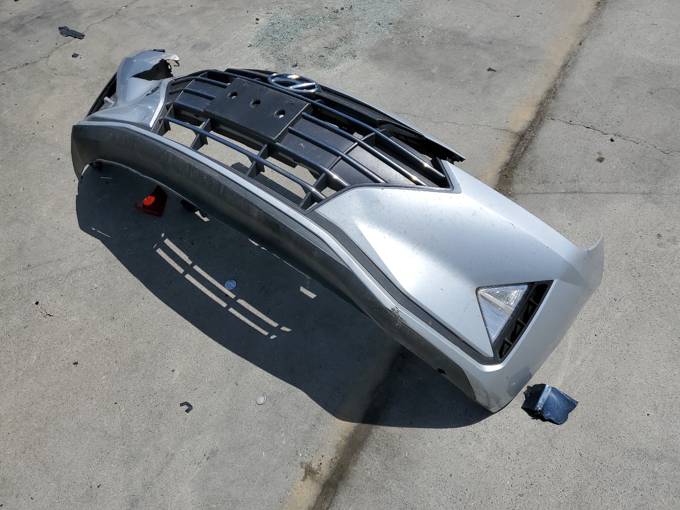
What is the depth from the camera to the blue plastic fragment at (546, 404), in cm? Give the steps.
Opposite edges: (527, 389), (570, 411)
Physical size across the line of sight ≈ 11.8 cm
Size in pixels = √((570 − 527)² + (411 − 389)²) = 48 px
Focal length ≈ 510 px
Depth = focal length × physical size / size in pixels = 510 × 11.8 / 48 = 125.4 cm
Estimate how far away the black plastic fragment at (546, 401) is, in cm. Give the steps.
Opposite edges: (527, 389), (570, 411)
Physical size across the line of sight ≈ 11.7 cm
Size in pixels = √((570 − 527)² + (411 − 389)²) = 48 px
Depth = focal length × physical size / size in pixels = 510 × 11.7 / 48 = 124.3 cm
